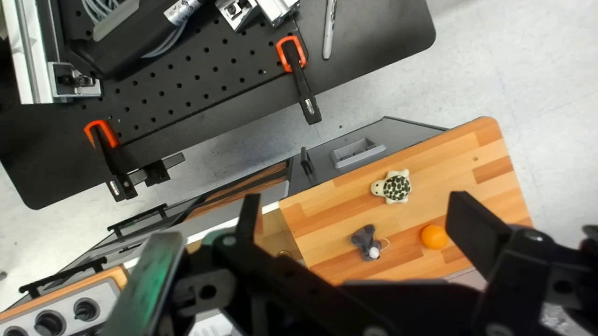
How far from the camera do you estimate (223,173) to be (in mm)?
1202

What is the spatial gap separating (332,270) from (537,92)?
3.208ft

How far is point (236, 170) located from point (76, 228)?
2.117ft

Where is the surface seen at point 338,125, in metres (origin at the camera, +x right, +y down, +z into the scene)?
(0.135, -0.146, 1.157)

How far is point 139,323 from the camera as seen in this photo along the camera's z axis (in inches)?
3.12

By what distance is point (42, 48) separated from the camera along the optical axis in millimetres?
400

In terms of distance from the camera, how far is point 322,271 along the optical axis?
635mm

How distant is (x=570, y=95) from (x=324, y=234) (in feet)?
3.45

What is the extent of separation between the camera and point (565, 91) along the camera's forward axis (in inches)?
44.31

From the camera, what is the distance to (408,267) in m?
0.63

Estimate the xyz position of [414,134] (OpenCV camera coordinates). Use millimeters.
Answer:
(240, -71, 713)

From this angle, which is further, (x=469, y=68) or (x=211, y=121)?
(x=469, y=68)

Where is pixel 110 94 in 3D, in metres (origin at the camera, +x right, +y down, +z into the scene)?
(-0.247, -0.097, 0.449)

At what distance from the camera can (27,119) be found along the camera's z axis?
0.46 meters

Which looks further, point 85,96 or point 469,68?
point 469,68

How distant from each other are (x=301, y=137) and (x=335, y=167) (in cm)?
46.2

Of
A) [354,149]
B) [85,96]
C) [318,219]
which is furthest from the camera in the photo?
[354,149]

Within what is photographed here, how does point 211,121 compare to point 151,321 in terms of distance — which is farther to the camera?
point 211,121

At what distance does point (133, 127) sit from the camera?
458 millimetres

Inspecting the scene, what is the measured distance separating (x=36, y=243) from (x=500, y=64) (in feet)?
5.76

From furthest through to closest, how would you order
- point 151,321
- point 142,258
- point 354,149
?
1. point 354,149
2. point 142,258
3. point 151,321

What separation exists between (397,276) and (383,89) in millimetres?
687

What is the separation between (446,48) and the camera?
3.622ft
